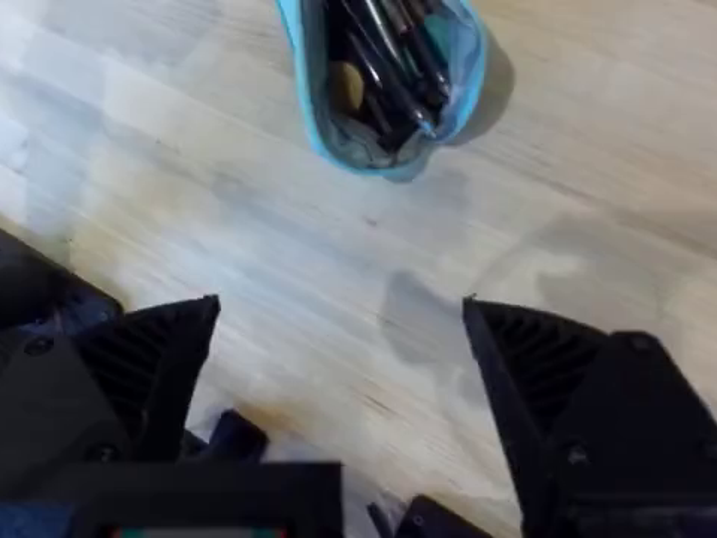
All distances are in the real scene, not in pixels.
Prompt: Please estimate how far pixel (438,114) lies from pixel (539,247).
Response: 11.7 centimeters

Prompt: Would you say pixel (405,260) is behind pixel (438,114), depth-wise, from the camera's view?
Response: yes

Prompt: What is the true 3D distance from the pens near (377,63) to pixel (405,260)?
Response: 14.2 centimeters

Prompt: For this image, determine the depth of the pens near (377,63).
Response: 36.9 centimeters

